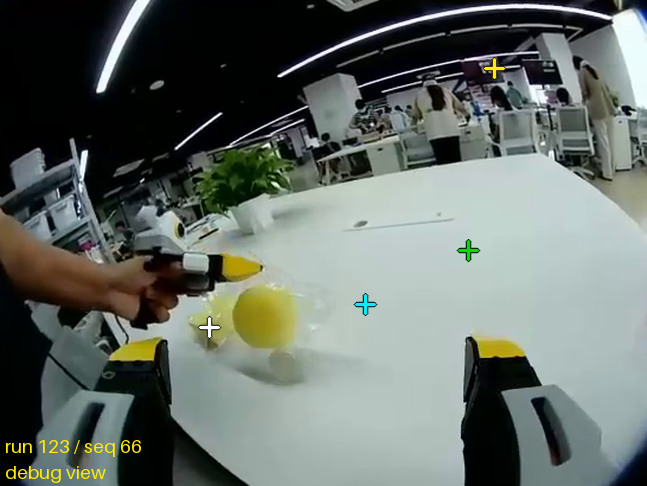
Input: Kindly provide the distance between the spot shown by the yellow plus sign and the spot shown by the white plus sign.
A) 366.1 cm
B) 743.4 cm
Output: A
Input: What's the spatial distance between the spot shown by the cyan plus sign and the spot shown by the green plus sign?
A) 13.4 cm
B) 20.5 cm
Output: B
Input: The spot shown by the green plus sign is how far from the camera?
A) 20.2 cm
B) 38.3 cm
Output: B
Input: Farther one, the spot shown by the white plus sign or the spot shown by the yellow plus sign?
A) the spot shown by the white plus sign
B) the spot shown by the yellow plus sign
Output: B
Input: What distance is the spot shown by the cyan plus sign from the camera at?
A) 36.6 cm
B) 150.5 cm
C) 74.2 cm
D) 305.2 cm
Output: A
